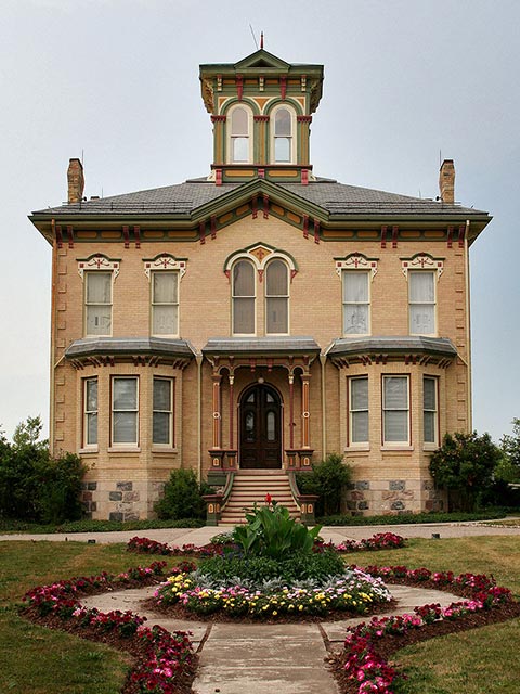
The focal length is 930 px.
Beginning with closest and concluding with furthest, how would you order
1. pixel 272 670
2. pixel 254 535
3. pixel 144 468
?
pixel 272 670, pixel 254 535, pixel 144 468

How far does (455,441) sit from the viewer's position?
89.3ft

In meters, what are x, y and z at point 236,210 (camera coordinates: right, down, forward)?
(-0.72, -4.19, 28.75)

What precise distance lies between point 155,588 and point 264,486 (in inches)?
503

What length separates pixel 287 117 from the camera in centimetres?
3234

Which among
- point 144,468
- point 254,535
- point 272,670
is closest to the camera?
point 272,670

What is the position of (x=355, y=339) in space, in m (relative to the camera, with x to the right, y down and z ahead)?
(2.85, -0.21, 27.72)

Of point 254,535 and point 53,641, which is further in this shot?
point 254,535

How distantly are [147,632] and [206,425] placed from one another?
727 inches

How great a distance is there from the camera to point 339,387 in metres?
27.8

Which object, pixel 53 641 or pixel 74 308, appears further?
pixel 74 308

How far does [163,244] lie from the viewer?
93.6 ft

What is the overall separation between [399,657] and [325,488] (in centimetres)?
1729

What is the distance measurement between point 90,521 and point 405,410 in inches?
373

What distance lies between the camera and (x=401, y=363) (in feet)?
88.5

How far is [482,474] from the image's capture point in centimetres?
2641

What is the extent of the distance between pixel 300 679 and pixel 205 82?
91.9ft

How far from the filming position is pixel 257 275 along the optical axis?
2847 cm

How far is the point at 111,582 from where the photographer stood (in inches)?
543

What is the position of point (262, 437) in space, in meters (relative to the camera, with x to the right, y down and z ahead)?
(0.08, 2.75, 28.39)

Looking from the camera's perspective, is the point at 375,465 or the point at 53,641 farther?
the point at 375,465

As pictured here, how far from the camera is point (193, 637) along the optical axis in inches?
389

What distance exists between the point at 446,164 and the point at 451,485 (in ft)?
35.5
